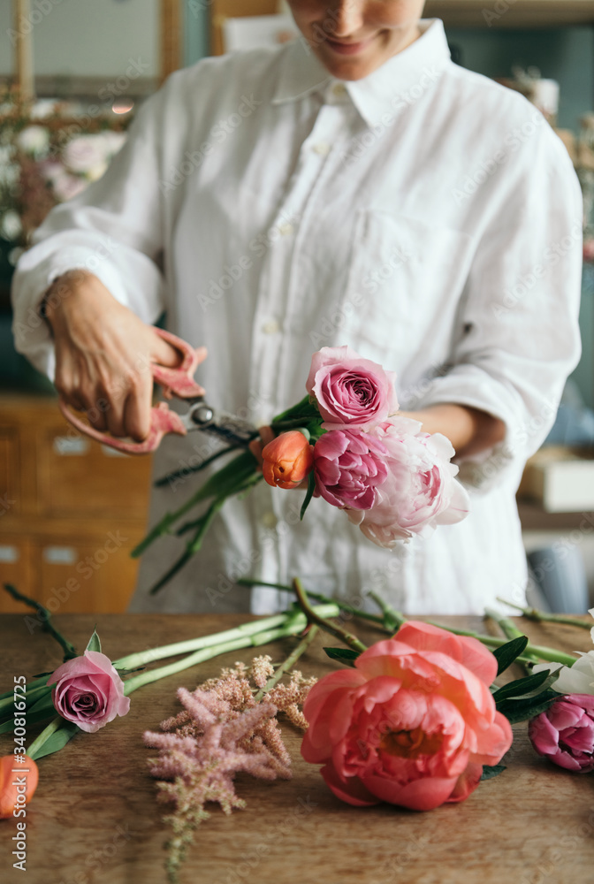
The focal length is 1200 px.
Before I do anything, I need to know how wide the white linen shirt at pixel 337,262 is. Answer in a sentence.
The breadth of the white linen shirt at pixel 337,262 is about 0.65 m.
Give an estimate of the overall length of the pruning shears at pixel 168,417. Answer in a sentence.
The object referred to as the pruning shears at pixel 168,417 is roughly 0.19 m long.
Let me check the distance from the pruning shears at pixel 168,417 to the white linen shirt at pixel 337,262. Answer in a sentence.
From the pruning shears at pixel 168,417 to the white linen shirt at pixel 337,262 it is 0.29 m.
